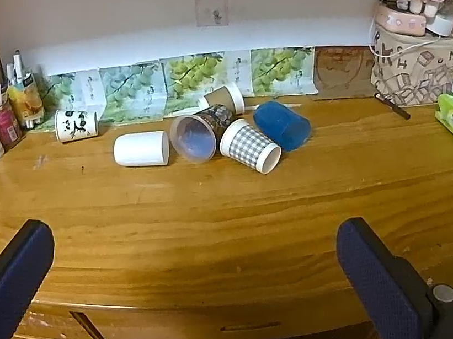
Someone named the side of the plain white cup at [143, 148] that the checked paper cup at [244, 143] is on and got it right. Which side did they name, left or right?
Right.
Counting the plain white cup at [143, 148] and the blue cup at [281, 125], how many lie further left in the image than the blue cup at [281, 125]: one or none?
One.
